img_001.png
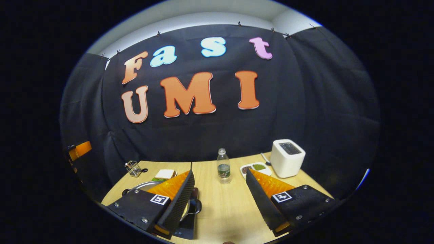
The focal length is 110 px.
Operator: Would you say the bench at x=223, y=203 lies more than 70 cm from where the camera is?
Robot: No
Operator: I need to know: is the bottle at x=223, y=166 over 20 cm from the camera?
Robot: Yes
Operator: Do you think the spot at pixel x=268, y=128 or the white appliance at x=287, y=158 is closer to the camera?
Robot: The white appliance at x=287, y=158
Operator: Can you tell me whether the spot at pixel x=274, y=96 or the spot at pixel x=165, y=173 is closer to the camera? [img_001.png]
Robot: The spot at pixel x=165, y=173
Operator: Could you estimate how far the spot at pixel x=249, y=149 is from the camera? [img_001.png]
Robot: 78.8 cm
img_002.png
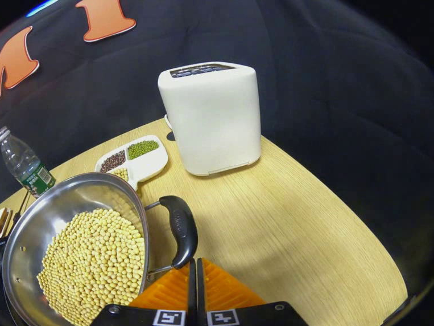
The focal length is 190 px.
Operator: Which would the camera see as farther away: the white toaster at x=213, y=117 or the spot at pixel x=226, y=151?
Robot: The spot at pixel x=226, y=151
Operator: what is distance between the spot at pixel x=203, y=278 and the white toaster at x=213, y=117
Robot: 17.4 cm
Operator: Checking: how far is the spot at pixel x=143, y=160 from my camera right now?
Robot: 29.8 cm
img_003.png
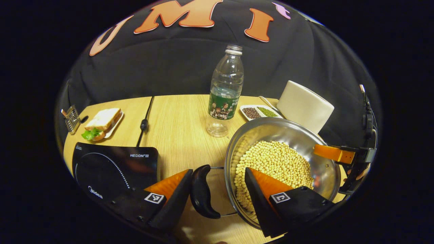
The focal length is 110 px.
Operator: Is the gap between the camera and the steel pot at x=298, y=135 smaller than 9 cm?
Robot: No
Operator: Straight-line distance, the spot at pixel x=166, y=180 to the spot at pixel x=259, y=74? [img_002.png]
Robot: 56.7 cm
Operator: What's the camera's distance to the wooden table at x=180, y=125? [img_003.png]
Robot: 27.7 cm
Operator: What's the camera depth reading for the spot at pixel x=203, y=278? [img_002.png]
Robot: 9.6 cm
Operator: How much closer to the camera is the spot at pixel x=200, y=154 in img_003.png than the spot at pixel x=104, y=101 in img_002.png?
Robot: 23.2 cm
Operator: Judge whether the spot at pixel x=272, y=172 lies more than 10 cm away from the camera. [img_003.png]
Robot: Yes
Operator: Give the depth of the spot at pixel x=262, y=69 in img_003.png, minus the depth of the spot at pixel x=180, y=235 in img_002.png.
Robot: 29.2 cm
